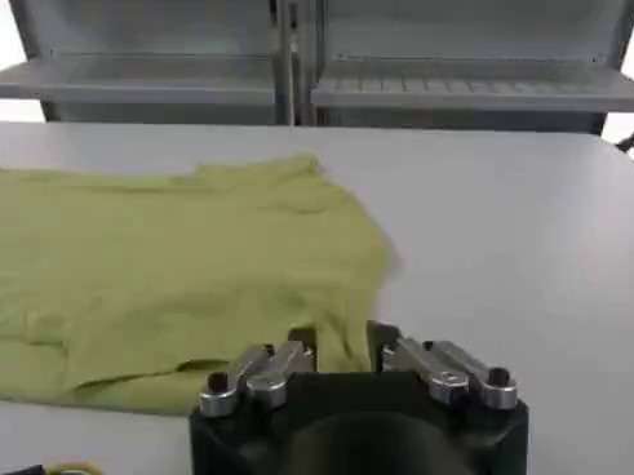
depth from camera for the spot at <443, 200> About 47.7cm
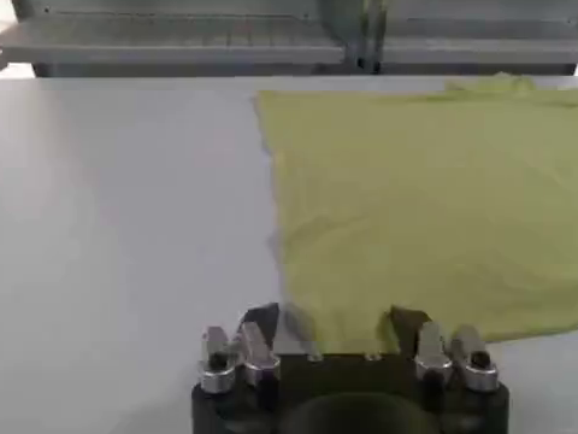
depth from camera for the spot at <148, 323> About 23.0cm
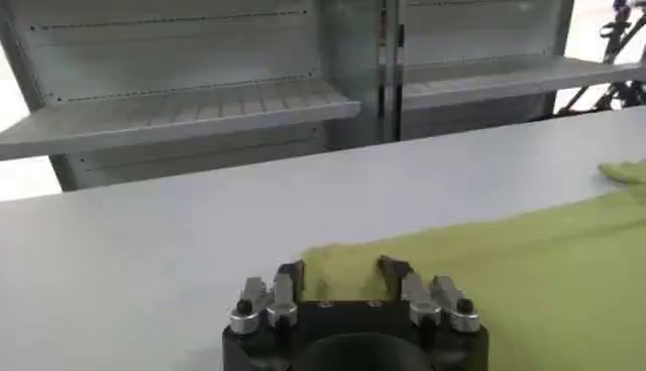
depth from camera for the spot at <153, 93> About 104.7cm
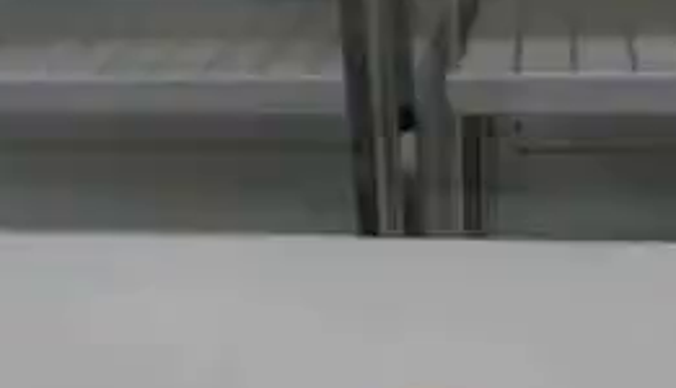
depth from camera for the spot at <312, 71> About 86.9cm
